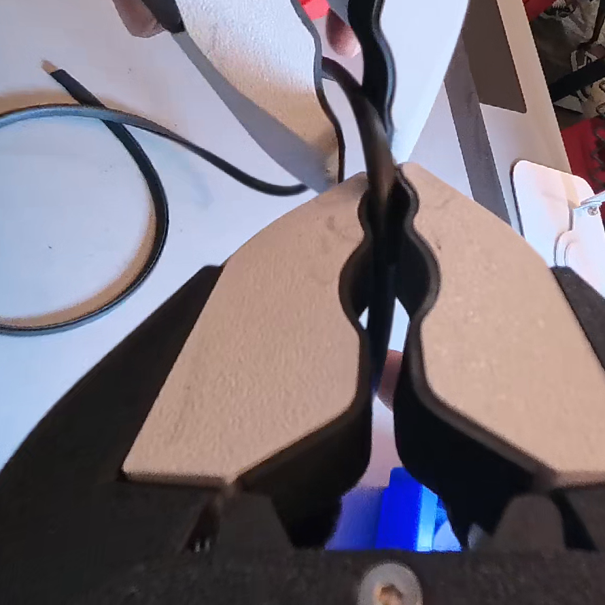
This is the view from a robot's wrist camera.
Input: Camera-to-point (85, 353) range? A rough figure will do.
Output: I'd say 0.27 metres.
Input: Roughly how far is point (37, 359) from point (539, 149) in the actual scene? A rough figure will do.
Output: It's about 0.50 metres.
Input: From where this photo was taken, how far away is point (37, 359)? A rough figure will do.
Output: Point (37, 359) sits about 0.26 metres away.
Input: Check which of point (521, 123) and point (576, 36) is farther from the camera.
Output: I think point (576, 36).
